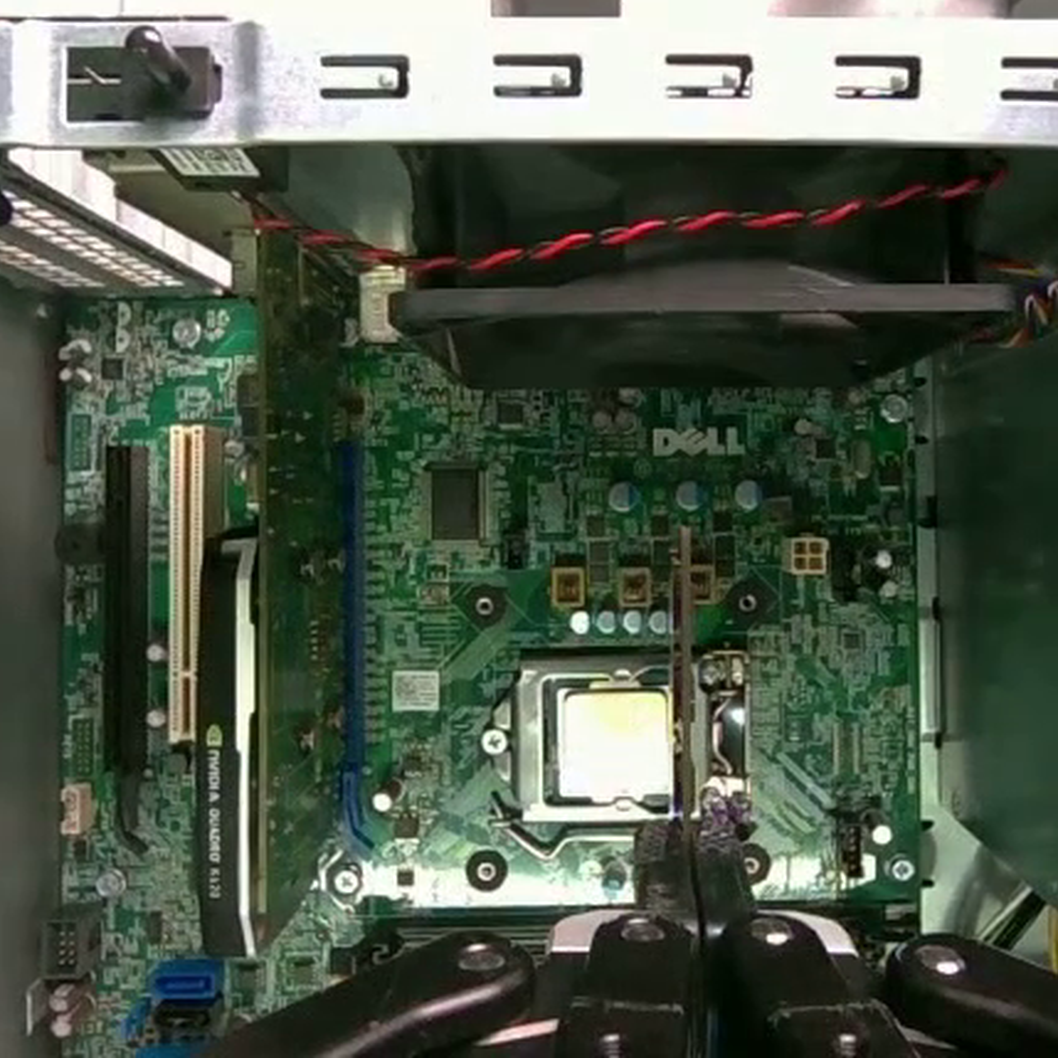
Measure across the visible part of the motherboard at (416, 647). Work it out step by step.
Physical span ≈ 24.2 cm
Edges: (65, 647), (913, 647)
Span in pixels = 913 - 65 = 848 px
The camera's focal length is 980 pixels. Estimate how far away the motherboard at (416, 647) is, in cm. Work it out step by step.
Distance = focal length * physical span / span in pixels = 980 * 24.2 / 848 = 28.0 cm
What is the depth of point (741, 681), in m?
0.278
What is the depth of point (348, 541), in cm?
26.6
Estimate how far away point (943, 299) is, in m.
0.140
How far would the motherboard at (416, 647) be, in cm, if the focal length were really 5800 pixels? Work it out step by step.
Distance = focal length * physical span / span in pixels = 5800 * 24.2 / 848 = 165.5 cm
